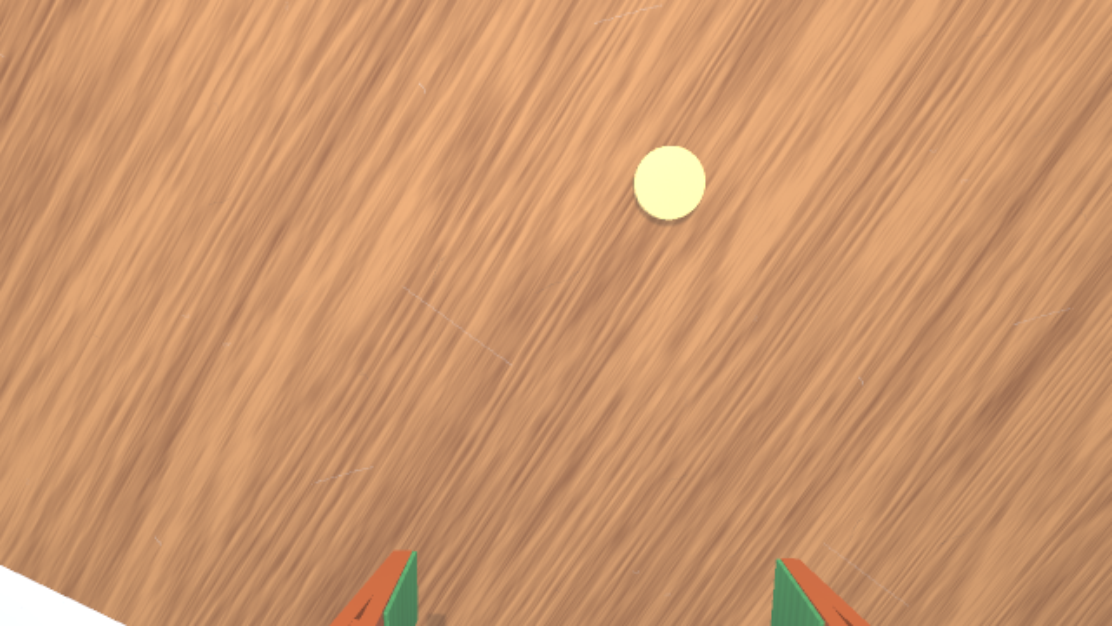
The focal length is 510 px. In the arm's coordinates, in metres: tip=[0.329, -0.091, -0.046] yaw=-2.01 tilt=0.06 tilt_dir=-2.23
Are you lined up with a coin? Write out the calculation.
Coin: pixel (669, 183)
Where the gripper would land: (578, 495)
Gap right in the picture ≈ 0.023 m
Gap up in the picture ≈ 0.095 m
Picture right, in the arm's axes = (cos(yaw), sin(yaw)) = (cos(-2.01), sin(-2.01)) = (-0.425, -0.905)
Picture up, in the arm's axes = (-sin(yaw), cos(yaw)) = (0.905, -0.425)
Move = gap right × picture right + gap up × picture up = 0.023 × (-0.425, -0.905) + 0.095 × (0.905, -0.425) = (0.076, -0.061) m
New position = tip + move = (0.329, -0.091) + (0.076, -0.061) = (0.405, -0.152) m
Length of the move = √(0.076² + (-0.061)²) = 0.097 m
Lined up (within 0.02 m)? 0.097 ≥ 0.02, so no
